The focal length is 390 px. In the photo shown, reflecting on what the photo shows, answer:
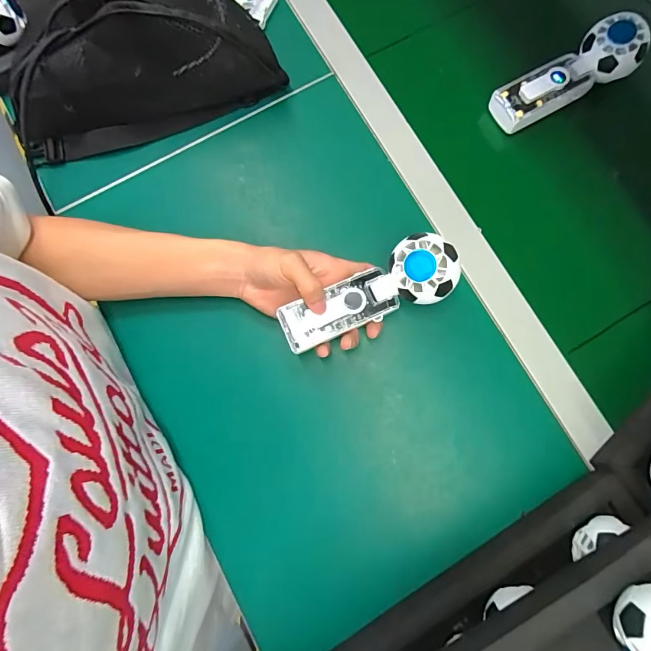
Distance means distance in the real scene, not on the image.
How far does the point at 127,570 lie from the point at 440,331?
308mm

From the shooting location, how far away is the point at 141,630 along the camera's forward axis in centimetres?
26.1

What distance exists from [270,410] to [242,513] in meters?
0.097

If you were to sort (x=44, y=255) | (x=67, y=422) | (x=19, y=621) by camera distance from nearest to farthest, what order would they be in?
(x=19, y=621) < (x=67, y=422) < (x=44, y=255)

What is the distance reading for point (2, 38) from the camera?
0.443 metres

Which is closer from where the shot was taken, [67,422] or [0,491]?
[0,491]

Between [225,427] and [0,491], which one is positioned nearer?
[0,491]

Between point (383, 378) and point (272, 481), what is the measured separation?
0.486 feet

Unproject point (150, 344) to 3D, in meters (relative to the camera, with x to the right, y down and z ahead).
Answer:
(-0.179, 0.018, 0.420)

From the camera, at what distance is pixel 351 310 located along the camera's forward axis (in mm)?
357

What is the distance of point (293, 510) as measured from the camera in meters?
0.394

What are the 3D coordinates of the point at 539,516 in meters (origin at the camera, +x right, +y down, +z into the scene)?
(0.197, 0.175, 0.363)

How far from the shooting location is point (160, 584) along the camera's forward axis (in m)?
0.297

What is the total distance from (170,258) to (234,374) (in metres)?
0.132

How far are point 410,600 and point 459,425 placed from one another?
6.31 inches

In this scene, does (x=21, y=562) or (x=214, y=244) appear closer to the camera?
(x=21, y=562)

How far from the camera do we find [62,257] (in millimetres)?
370

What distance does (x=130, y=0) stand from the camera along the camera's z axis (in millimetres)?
344

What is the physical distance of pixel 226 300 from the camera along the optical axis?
0.417m

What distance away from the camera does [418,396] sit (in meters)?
0.399

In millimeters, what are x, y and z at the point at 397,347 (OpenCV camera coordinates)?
(75, 22, 404)

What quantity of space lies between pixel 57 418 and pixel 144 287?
17.9 centimetres

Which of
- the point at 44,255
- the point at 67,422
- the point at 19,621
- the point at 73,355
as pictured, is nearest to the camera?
the point at 19,621
